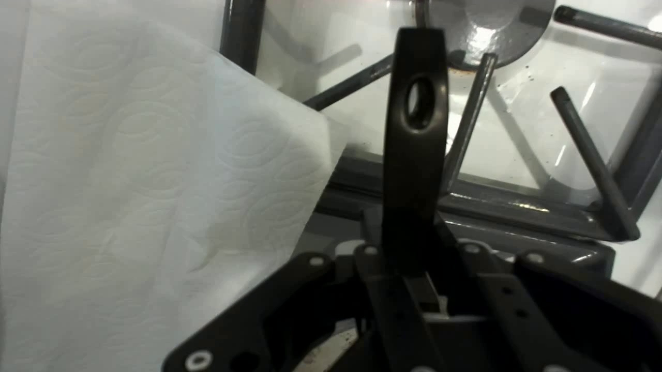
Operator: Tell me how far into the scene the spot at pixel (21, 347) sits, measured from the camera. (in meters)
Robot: About 0.261 m
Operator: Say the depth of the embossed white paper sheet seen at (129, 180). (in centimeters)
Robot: About 22.5 cm
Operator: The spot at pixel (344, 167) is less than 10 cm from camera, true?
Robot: No
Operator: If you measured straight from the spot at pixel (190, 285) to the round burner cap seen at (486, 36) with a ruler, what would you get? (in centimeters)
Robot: About 22.2 cm
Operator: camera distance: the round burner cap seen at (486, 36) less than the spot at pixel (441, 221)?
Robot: No
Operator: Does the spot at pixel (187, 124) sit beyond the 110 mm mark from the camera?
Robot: Yes
